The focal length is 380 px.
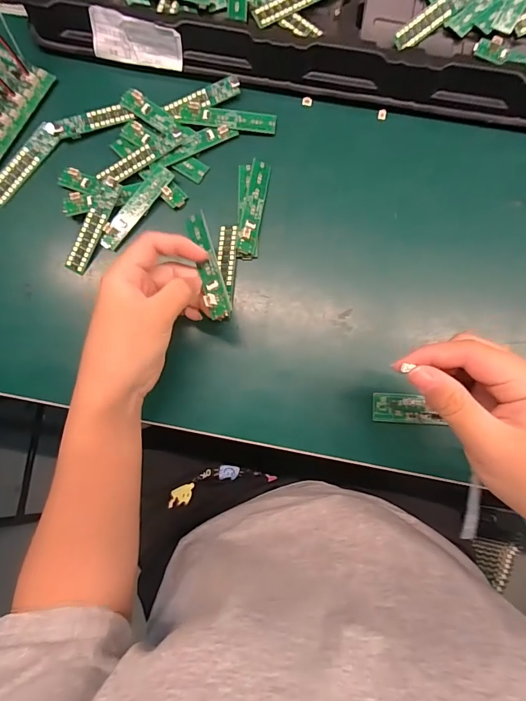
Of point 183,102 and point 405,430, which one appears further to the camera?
point 183,102

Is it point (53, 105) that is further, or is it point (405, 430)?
point (53, 105)

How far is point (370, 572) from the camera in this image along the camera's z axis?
0.272 metres

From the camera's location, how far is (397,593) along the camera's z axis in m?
0.249

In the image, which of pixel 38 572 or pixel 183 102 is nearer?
pixel 38 572

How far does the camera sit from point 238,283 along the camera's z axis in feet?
1.085

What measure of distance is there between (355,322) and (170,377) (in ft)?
0.531

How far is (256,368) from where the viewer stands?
32.2cm

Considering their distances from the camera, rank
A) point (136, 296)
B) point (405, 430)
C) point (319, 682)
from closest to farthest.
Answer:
point (319, 682), point (136, 296), point (405, 430)

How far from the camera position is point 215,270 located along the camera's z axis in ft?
0.906

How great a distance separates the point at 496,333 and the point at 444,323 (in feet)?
0.142

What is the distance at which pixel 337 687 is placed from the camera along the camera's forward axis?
0.191m

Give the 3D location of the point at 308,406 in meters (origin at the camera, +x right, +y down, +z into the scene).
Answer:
(0.038, 0.047, 0.317)

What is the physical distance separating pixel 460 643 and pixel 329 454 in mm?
138

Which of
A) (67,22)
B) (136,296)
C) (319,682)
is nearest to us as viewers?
(319,682)

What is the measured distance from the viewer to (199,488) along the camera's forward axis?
45.0cm

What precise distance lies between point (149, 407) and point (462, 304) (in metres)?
0.276

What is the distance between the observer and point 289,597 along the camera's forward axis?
9.55 inches

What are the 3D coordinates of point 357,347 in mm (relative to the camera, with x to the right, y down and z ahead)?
(79, -2, 318)

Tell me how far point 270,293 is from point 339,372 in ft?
0.290

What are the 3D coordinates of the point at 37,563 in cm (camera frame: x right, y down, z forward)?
(-15.7, 14.9, 26.3)

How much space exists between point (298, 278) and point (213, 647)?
26.1 cm

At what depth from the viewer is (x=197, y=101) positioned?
0.341m
